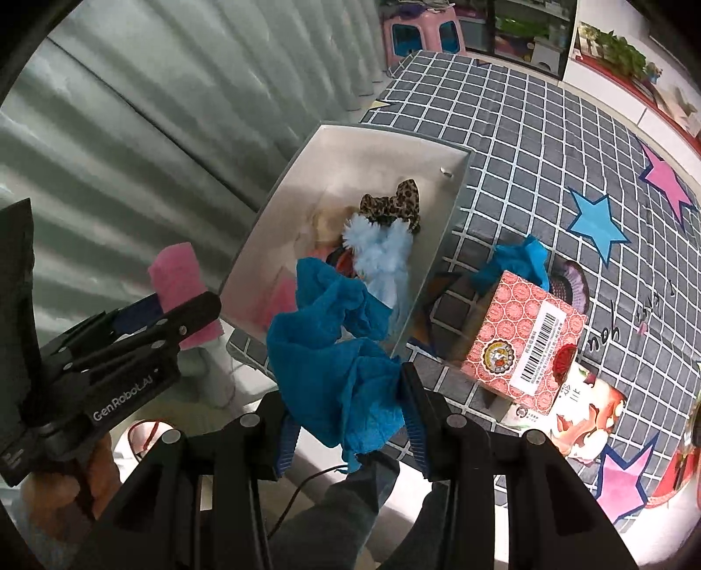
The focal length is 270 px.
The depth at the spot at pixel [302, 204] is 351 millimeters.
The camera is separated from the blue cloth @ [338, 364] by 102 millimeters.
For the spot at pixel [427, 460] versus the spot at pixel [469, 191], closer to the camera is the spot at pixel [427, 460].
From the lens, the spot at pixel [415, 192] is about 294 millimeters away.
The distance from the camera to the spot at pixel [291, 318] is 104 millimeters.
The Euclidean distance from the spot at pixel [427, 460] to the blue cloth @ [338, 364] measures 50 millimeters.
